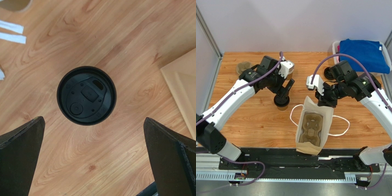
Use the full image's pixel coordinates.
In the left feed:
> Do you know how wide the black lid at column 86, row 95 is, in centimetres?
8.6 cm.
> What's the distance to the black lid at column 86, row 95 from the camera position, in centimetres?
25.7 cm.
